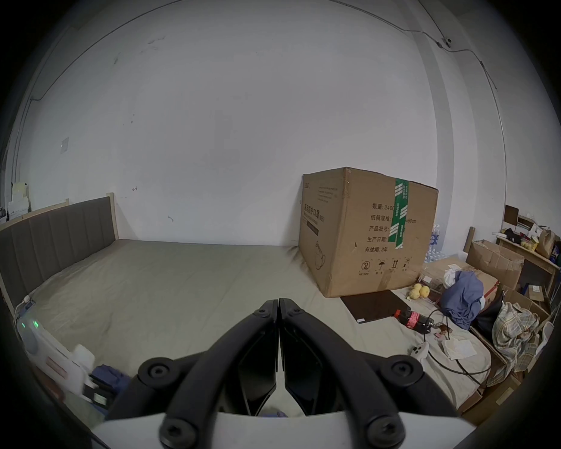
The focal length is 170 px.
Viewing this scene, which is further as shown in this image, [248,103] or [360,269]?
[248,103]

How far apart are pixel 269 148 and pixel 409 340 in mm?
1197

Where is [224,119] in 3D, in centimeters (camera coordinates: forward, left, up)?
(95.5, 37.2, 69.4)

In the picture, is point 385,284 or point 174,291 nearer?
point 174,291

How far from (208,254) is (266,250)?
1.181 ft

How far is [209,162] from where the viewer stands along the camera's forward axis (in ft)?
3.329

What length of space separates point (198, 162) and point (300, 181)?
2.268 feet

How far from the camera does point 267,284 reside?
2.317 ft

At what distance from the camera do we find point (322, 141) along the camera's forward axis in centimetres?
105.5

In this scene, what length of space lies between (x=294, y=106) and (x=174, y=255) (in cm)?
121.4

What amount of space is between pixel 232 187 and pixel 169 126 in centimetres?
67.0

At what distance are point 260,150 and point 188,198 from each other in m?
0.580

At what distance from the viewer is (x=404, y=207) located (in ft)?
1.856

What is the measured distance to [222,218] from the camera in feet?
3.646

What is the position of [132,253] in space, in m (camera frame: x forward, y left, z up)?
(0.814, 0.946, -0.182)

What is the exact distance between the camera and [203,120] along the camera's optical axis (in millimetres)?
938

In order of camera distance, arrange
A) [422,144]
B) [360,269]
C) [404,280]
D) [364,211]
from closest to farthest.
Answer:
[364,211] → [360,269] → [404,280] → [422,144]

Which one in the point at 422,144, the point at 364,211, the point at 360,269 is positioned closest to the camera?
the point at 364,211

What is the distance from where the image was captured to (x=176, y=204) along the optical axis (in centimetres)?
105.2

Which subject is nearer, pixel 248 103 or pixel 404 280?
pixel 404 280

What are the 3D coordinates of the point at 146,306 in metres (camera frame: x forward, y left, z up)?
(0.441, 0.478, -0.291)

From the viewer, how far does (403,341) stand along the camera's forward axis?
1.177ft

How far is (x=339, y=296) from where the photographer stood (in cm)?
63.4
